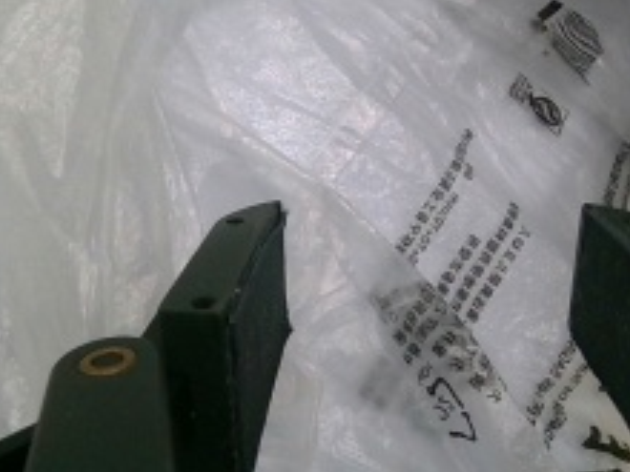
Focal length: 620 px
- printed plastic bag pixel: (379, 158)
